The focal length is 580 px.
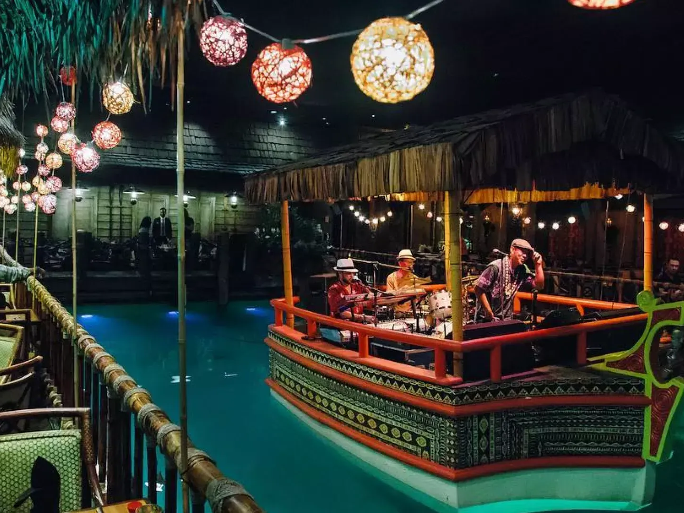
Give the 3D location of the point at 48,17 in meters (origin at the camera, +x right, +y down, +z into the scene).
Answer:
(-2.32, -1.89, 4.48)

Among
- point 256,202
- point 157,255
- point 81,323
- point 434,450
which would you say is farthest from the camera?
point 157,255

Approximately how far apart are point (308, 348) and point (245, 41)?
4.39 meters

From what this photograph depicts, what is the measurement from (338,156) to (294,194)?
847 millimetres

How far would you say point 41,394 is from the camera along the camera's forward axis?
5.61 metres

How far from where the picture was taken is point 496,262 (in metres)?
7.27

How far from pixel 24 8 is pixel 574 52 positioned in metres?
13.0

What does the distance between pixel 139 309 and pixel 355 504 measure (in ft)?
42.3

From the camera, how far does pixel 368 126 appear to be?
23528 millimetres

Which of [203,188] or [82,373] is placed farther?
[203,188]

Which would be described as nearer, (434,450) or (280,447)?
(434,450)

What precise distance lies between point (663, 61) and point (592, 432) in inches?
492

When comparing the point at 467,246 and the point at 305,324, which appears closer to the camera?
the point at 305,324

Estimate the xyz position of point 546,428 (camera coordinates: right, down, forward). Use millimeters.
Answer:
(1979, 1664, 5644)

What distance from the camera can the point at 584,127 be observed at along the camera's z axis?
19.0 ft

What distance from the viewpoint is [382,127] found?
23.7 metres

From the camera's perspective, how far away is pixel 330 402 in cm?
709

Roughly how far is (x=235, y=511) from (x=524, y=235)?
19.7m

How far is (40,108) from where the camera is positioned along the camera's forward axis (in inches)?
715

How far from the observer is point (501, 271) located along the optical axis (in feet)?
23.9

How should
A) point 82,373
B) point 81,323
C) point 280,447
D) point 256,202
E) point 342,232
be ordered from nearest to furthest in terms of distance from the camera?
1. point 82,373
2. point 280,447
3. point 256,202
4. point 81,323
5. point 342,232

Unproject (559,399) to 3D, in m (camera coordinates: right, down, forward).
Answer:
(2.09, 1.38, 5.61)

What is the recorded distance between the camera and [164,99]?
20040 millimetres
